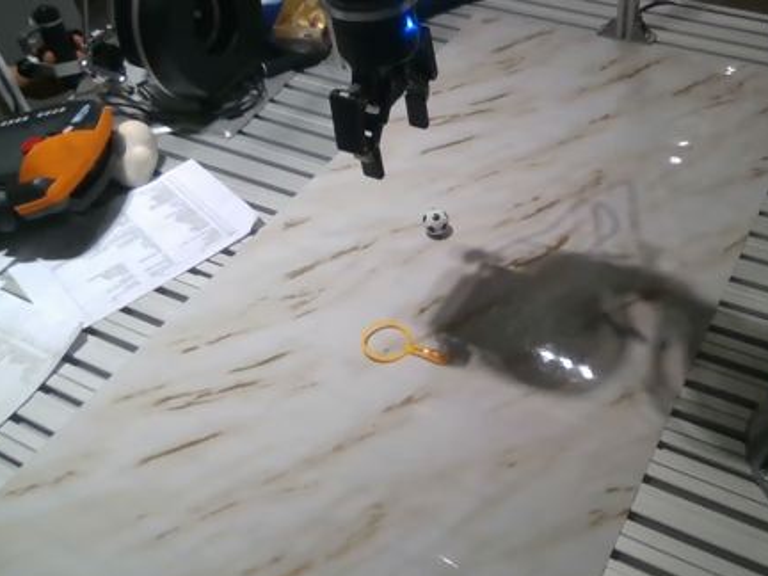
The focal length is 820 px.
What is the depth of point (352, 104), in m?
0.726
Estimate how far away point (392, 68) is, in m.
0.766
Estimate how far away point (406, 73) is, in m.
0.776
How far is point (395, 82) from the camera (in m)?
0.764
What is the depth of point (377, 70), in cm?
74.6
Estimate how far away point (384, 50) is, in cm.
72.0
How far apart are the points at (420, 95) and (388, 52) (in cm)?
11.4
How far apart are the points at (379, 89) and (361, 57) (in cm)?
3.9
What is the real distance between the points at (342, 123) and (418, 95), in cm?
12.0
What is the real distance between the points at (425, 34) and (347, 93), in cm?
12.1
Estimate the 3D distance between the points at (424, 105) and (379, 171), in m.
0.093
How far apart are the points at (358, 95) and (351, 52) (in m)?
0.037
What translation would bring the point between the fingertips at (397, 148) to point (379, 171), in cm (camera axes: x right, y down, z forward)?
-1.3, 3.1, -3.8
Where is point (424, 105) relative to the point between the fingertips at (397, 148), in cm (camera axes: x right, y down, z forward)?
2.7, -4.4, 0.1
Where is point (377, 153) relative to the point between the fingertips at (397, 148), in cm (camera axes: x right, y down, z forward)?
-1.2, 1.6, -5.2
